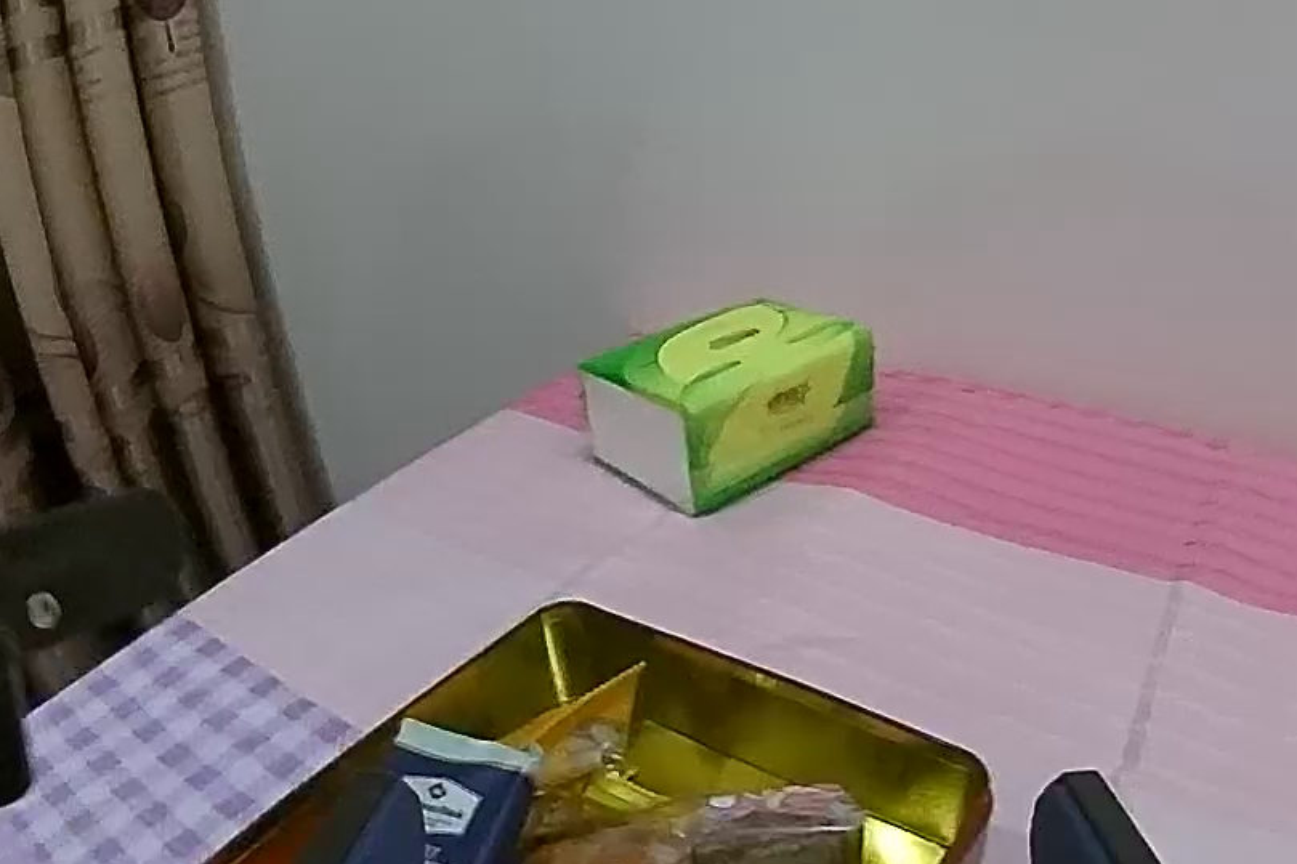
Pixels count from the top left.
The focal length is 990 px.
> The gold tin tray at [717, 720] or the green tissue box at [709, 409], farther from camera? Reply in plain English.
From the camera's viewpoint, the farther of the gold tin tray at [717, 720] and the green tissue box at [709, 409] is the green tissue box.
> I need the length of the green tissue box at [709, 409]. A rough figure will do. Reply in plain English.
Judging from the image, the green tissue box at [709, 409] is about 16 cm long.
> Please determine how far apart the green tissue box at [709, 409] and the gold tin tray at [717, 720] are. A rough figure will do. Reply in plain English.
From the green tissue box at [709, 409] to the gold tin tray at [717, 720] it is 18 cm.
